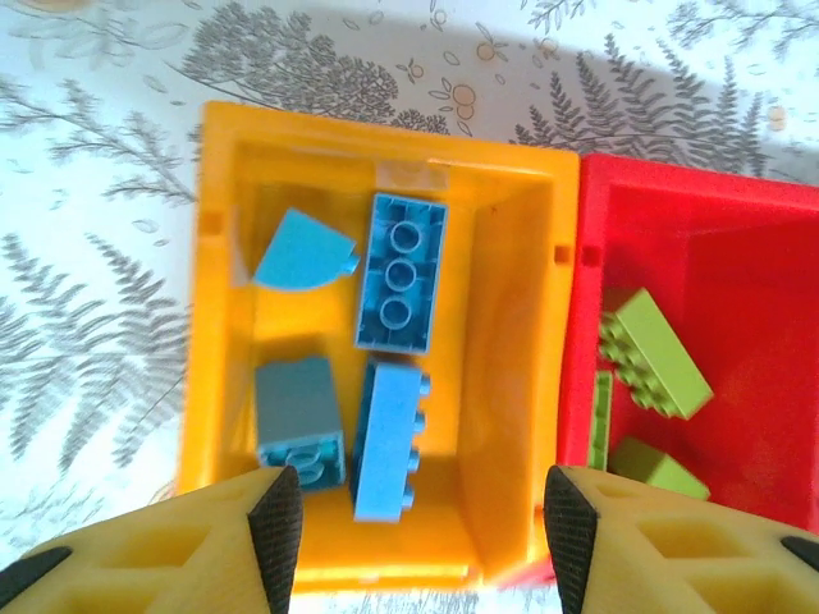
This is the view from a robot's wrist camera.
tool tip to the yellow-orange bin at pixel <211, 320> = 8.5 centimetres
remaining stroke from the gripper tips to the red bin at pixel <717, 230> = 16.3 centimetres
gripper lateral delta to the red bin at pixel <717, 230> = Right 14.5 centimetres
